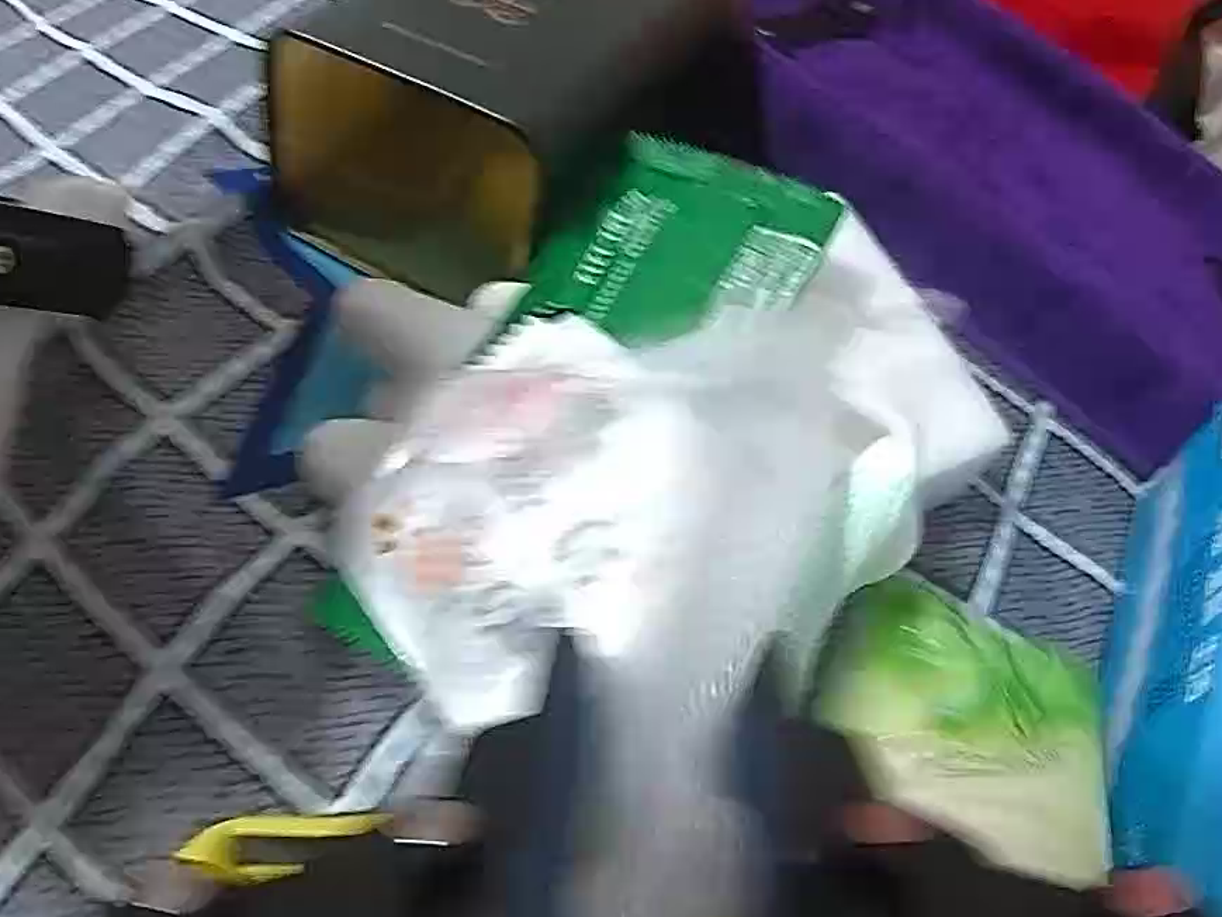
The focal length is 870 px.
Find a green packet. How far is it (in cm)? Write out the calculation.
Location: (684, 236)
Edges: (564, 224), (792, 300)
Span in the image = √((792 - 564)² + (300 - 224)²) = 240 px
True span ≈ 5.2 cm
Distance from the camera = focal length · true span / span in the image = 870 · 5.2 / 240 = 18.9 cm
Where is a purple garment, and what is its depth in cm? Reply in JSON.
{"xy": [996, 166], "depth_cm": 32.5}
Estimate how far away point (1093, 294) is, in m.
0.22
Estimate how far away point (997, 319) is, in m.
0.24
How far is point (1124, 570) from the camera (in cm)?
21.3
